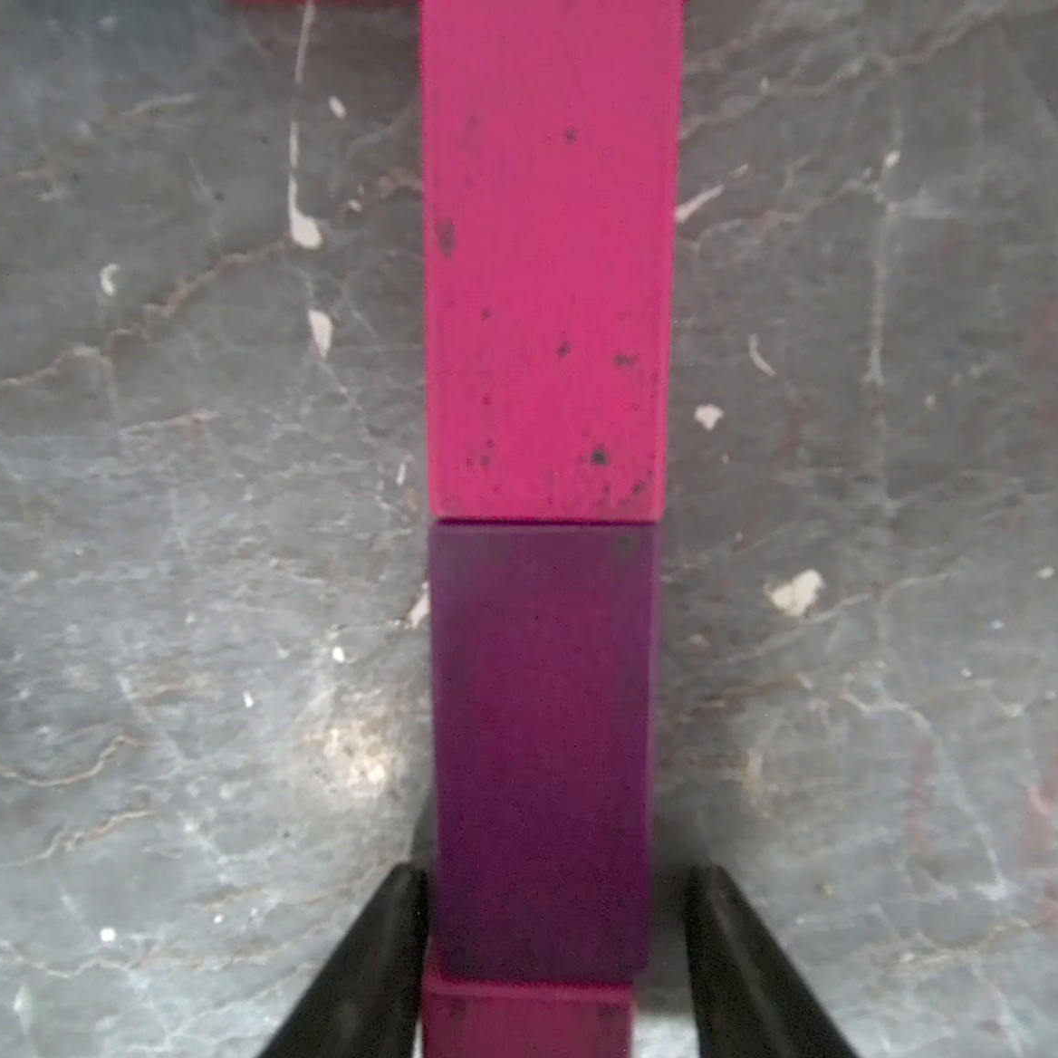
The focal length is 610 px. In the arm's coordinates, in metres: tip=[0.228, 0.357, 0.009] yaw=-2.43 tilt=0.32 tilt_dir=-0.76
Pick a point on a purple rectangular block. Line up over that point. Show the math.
Purple rectangular block: pixel (541, 753)
Going straight down, the gripper lands at: (568, 892)
Gap right in the image ~ -0.003 m
Gap up in the image ~ 0.028 m
Image right, in the arm's axes = (cos(yaw), sin(yaw)) = (cos(-2.43), sin(-2.43)) = (-0.757, -0.653)
Image up, in the arm's axes = (-sin(yaw), cos(yaw)) = (0.653, -0.757)
Move = gap right * image right + gap up * image up = -0.003 * (-0.757, -0.653) + 0.028 * (0.653, -0.757) = (0.021, -0.019) m
Target = tip + move = (0.228, 0.357) + (0.021, -0.019) = (0.249, 0.338) m
Distance to move = sqrt(0.021**2 + (-0.019)**2) = 0.028 m
Lined up before the move (within 0.02 m)? 0.028 >= 0.02, so no
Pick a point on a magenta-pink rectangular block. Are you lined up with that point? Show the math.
Magenta-pink rectangular block: pixel (545, 263)
Going straight down, the gripper lands at: (568, 892)
Gap right in the image ~ -0.003 m
Gap up in the image ~ 0.083 m
Image right, in the arm's axes = (cos(yaw), sin(yaw)) = (cos(-2.43), sin(-2.43)) = (-0.757, -0.653)
Image up, in the arm's axes = (-sin(yaw), cos(yaw)) = (0.653, -0.757)
Move = gap right * image right + gap up * image up = -0.003 * (-0.757, -0.653) + 0.083 * (0.653, -0.757) = (0.056, -0.061) m
Target = tip + move = (0.228, 0.357) + (0.056, -0.061) = (0.284, 0.296) m
Distance to move = sqrt(0.056**2 + (-0.061)**2) = 0.083 m
Lined up (within 0.02 m)? 0.083 >= 0.02, so no
